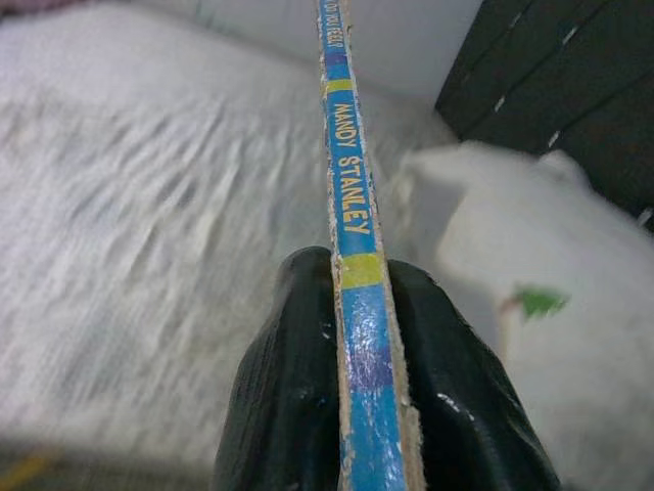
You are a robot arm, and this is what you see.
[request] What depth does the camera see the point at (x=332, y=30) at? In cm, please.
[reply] Estimated at 13.2 centimetres.
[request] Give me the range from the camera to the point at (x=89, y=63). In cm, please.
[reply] It's 82.8 centimetres away.
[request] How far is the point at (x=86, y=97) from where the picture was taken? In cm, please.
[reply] Roughly 70.9 centimetres from the viewpoint.
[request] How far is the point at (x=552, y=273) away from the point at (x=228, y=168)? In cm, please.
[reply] It's about 49.0 centimetres.
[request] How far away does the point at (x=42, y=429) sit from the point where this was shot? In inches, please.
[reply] I'd say 11.7 inches.
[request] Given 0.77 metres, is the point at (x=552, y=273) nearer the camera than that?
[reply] yes
